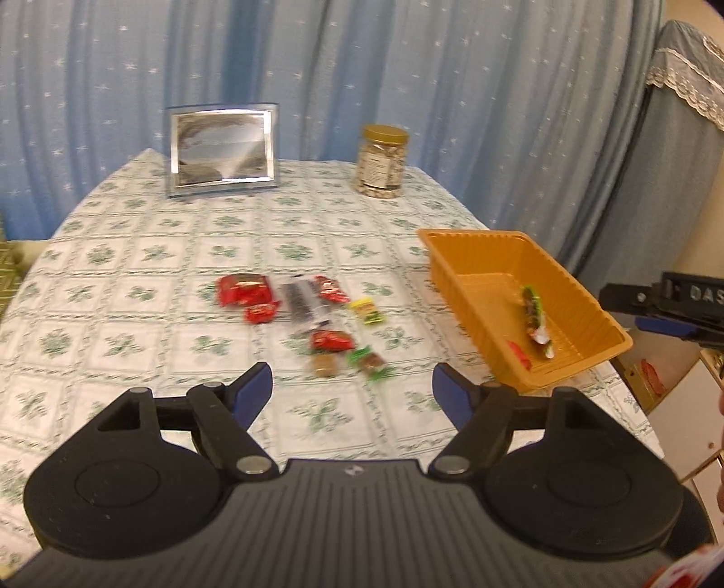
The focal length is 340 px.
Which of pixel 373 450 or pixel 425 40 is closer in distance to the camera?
pixel 373 450

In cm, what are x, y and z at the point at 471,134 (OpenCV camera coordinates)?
(38.6, -49.5, 97.4)

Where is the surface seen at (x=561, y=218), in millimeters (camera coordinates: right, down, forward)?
(868, -283, 1195)

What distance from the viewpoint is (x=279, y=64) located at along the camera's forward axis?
668 mm

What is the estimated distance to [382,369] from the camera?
1.056 feet

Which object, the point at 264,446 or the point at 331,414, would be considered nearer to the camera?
the point at 264,446

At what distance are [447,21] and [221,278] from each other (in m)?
0.846

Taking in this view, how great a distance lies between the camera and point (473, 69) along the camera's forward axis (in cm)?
83.3

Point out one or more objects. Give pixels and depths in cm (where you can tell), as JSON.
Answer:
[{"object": "dark striped packet", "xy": [301, 303], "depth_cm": 37.3}, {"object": "brown candy", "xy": [324, 365], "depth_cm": 32.3}, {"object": "green-and-white wrapped snack", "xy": [534, 317], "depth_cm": 40.0}, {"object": "red packet", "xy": [519, 353]}, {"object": "orange plastic tray", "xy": [584, 312], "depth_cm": 38.9}, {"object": "gold-lidded jar", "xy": [381, 161], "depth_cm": 64.2}]

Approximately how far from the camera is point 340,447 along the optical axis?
262 millimetres

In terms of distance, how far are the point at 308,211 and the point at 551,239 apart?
114.8cm

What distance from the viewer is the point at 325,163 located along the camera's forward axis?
0.832 metres

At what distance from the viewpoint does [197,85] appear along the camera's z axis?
68.3 centimetres

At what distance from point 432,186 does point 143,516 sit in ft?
2.811

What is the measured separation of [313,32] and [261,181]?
417mm

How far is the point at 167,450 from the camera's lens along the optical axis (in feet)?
0.192

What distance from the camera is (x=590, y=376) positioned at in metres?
0.353

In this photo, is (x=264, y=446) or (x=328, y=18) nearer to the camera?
(x=264, y=446)
